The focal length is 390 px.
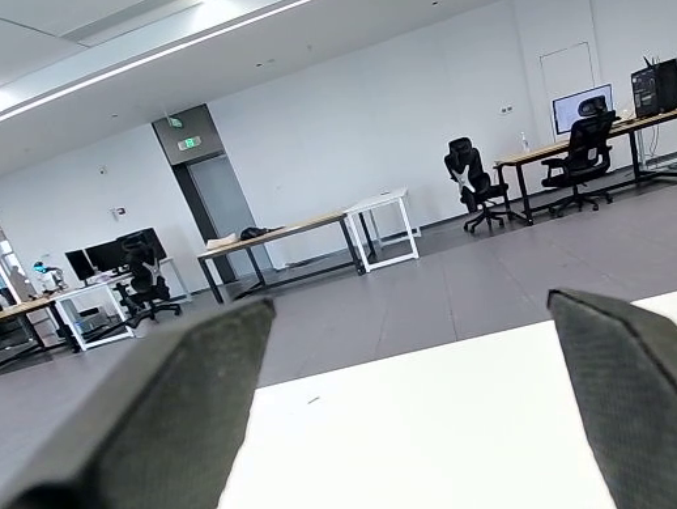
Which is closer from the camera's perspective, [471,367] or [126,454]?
[126,454]

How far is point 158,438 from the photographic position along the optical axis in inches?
2.38

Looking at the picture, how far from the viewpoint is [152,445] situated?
0.193 feet

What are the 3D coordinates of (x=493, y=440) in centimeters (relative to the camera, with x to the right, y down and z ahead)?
(13.6, 16.4, 32.3)

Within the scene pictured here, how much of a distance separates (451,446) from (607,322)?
1.044 ft

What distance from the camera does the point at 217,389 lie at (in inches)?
2.95

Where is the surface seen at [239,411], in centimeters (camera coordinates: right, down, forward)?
(-2.0, 3.2, 8.1)

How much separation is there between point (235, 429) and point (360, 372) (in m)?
0.46

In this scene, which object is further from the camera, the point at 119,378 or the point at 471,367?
the point at 471,367

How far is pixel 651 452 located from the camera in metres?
0.06

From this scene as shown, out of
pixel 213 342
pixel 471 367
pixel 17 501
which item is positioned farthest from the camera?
pixel 471 367

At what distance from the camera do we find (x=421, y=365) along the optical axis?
18.89 inches

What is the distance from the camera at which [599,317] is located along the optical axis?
0.07 metres

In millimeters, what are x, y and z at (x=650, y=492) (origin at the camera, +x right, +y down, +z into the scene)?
(50, 38, 55)

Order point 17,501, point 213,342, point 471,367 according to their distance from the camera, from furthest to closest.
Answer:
point 471,367, point 213,342, point 17,501

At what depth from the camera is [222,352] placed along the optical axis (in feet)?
0.25

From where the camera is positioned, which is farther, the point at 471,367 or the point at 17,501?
the point at 471,367

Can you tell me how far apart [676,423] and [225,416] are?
7.5cm

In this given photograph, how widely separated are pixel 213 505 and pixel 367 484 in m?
0.31

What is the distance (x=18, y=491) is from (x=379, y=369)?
48.9cm

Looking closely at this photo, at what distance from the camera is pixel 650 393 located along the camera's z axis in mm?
55

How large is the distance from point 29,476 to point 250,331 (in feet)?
0.14

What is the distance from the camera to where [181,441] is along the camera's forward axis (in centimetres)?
6.4
